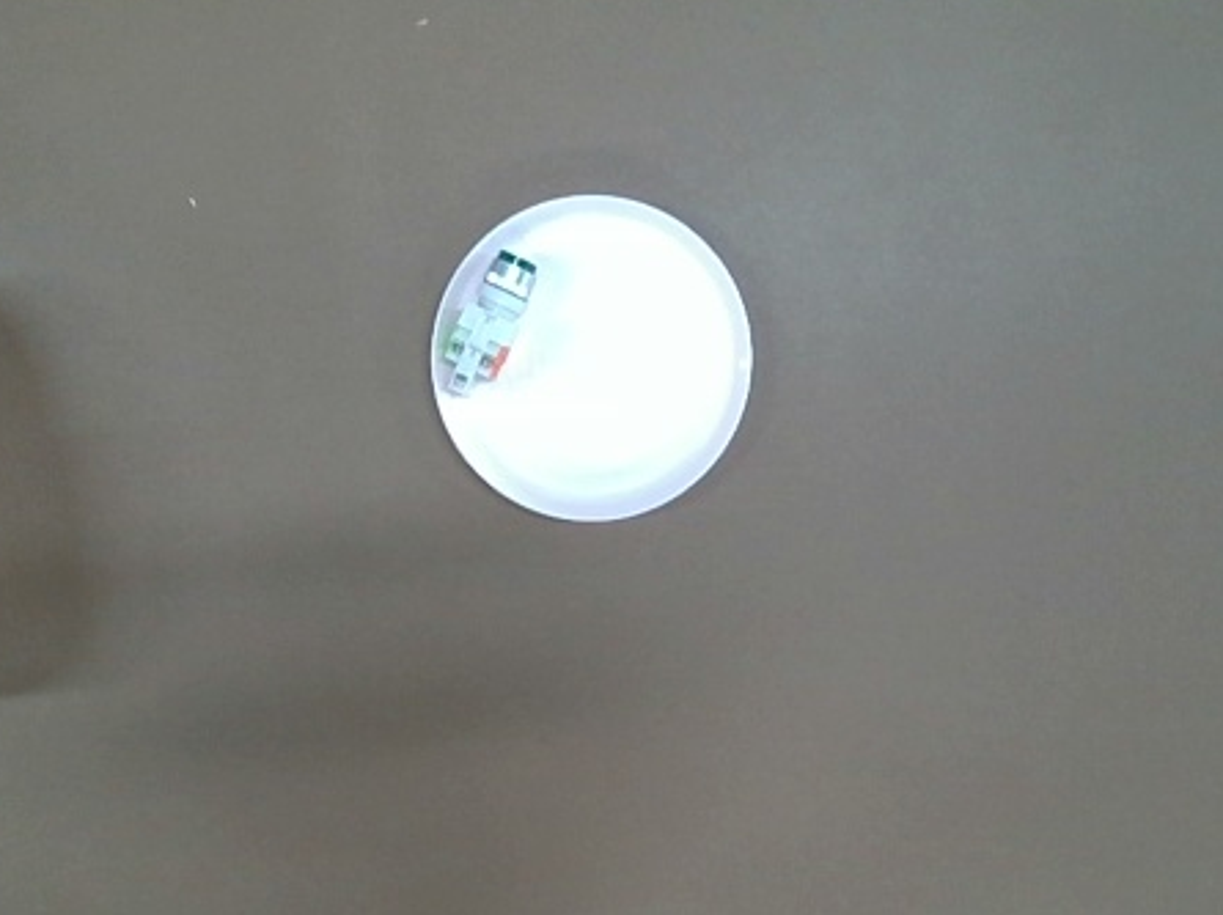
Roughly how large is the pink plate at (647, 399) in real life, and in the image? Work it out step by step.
Real span ≈ 18.6 cm
Edge pixels: (476, 473), (706, 244)
Apparent span = sqrt((706 - 476)^2 + (473 - 244)^2) = 325 px
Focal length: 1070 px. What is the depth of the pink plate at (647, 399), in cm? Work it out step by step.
Depth = focal length * real span / apparent span = 1070 * 18.6 / 325 = 61.2 cm
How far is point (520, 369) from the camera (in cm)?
62.6
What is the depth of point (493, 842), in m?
0.690
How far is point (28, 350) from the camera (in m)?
0.639
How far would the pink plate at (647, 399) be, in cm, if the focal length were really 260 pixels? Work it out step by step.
Depth = focal length * real span / apparent span = 260 * 18.6 / 325 = 14.9 cm
